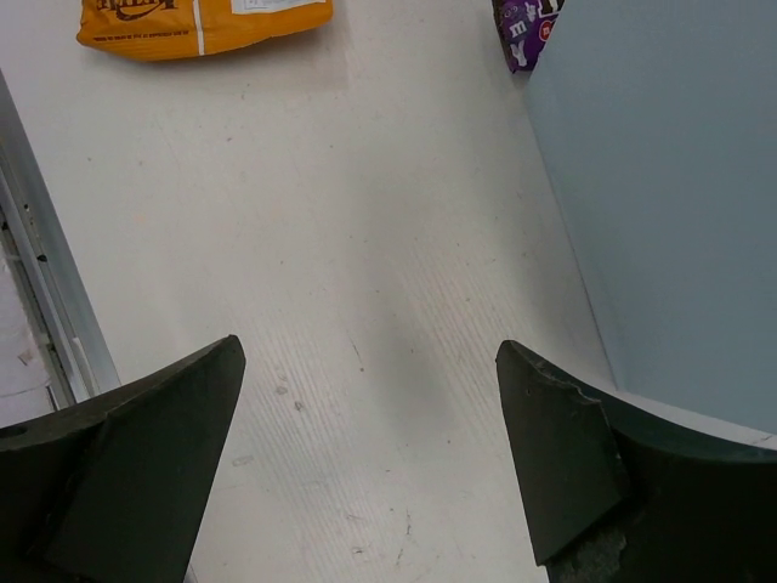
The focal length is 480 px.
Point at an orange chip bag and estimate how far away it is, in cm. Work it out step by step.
Pixel: (136, 29)
Endpoints: (80, 30), (306, 30)
Size in the image = 306 - 80 = 226 px
True size ≈ 15.2 cm
Distance = focal length · true size / size in the image = 480 · 15.2 / 226 = 32.3 cm
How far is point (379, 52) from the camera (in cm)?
33.3
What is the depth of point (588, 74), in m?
0.233
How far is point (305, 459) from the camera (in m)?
0.312
